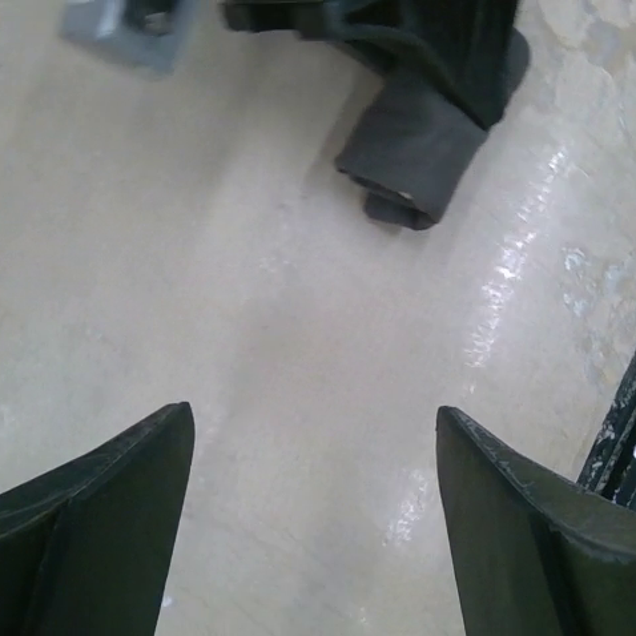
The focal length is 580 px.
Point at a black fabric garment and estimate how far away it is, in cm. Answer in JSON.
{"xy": [406, 156], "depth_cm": 25.2}
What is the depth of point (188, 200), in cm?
28.6
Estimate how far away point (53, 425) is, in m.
0.281
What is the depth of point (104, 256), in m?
0.283
